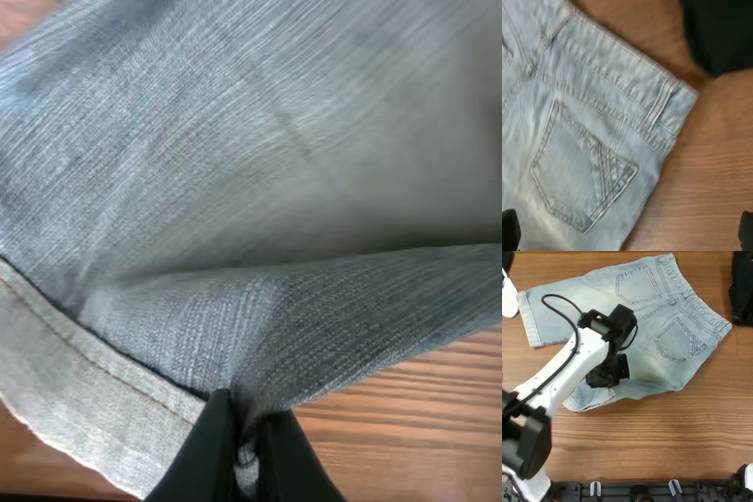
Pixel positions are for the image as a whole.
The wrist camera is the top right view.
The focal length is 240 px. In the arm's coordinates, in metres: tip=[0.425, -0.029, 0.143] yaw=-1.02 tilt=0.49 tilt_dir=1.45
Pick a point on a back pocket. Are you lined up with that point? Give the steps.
Back pocket: at (569, 149)
Where the gripper would land: (697, 150)
Error right in the image ≈ -0.155 m
Error up in the image ≈ -0.013 m
Image right, in the arm's axes = (cos(yaw), sin(yaw)) = (cos(-1.02), sin(-1.02)) = (0.523, -0.852)
Image up, in the arm's axes = (-sin(yaw), cos(yaw)) = (0.852, 0.523)
Move = error right · image right + error up · image up = -0.155 · (0.523, -0.852) + (-0.013) · (0.852, 0.523) = (-0.092, 0.125) m
Goal = tip + move = (0.425, -0.029) + (-0.092, 0.125) = (0.333, 0.096) m
Length of the move = √((-0.092)² + 0.125²) = 0.155 m
Lined up (within 0.02 m)? 0.155 ≥ 0.02, so no
